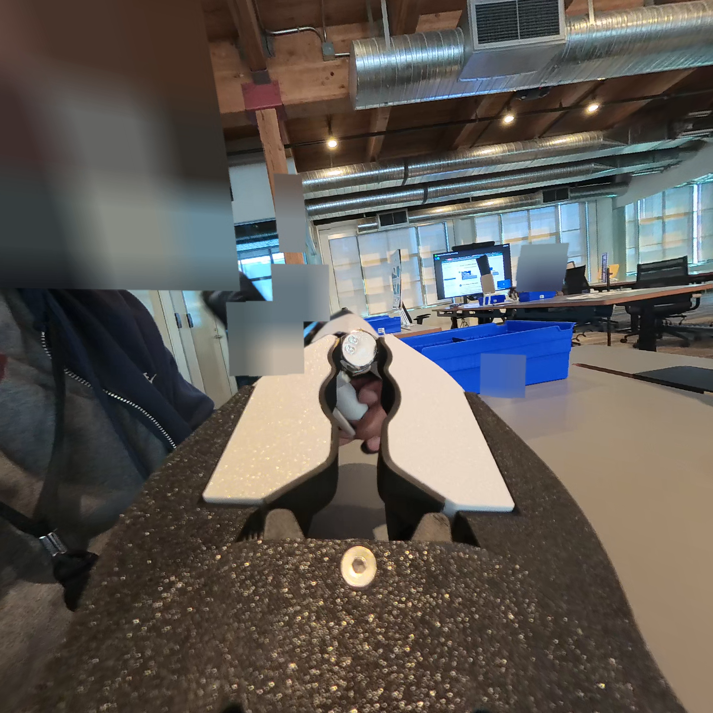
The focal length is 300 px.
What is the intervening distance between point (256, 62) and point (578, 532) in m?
3.610

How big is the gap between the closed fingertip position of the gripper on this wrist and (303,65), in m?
3.738

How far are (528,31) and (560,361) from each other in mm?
2951

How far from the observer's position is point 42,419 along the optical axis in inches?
8.39

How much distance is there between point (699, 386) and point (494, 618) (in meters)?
0.612

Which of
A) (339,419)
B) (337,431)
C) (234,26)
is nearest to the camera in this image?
(337,431)

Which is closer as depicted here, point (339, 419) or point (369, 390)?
point (339, 419)

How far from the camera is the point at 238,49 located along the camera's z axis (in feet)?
8.769

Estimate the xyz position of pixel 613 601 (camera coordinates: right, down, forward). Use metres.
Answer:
(0.043, 0.041, 0.050)

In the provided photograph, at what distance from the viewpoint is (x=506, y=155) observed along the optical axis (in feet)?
14.901

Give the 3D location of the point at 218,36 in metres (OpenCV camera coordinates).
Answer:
(-1.204, -2.788, 2.610)

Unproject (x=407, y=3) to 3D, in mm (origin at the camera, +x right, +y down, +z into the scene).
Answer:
(377, -2626, 2226)

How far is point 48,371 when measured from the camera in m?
0.233

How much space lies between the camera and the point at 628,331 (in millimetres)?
4550

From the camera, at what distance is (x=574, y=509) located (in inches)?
2.51

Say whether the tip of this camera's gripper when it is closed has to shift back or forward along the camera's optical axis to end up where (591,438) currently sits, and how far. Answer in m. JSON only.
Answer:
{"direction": "forward", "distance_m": 0.199}

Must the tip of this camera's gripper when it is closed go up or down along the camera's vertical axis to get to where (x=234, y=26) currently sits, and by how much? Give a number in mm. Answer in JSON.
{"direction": "up", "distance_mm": 2790}

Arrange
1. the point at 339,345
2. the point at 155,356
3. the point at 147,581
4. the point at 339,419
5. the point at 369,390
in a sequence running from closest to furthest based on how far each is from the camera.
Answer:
1. the point at 147,581
2. the point at 339,345
3. the point at 339,419
4. the point at 369,390
5. the point at 155,356

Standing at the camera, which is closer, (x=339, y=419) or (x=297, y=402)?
(x=297, y=402)

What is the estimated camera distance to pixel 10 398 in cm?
20.0

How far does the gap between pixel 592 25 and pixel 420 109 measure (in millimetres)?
1957

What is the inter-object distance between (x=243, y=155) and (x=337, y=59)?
6.114ft

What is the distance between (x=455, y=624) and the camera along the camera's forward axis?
44mm

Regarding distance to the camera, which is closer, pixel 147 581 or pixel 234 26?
pixel 147 581

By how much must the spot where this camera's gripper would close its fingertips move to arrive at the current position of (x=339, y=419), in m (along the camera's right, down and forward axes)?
(-0.013, 0.055, 0.076)

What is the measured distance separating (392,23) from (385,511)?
12.294 feet

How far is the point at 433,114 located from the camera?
3.976 metres
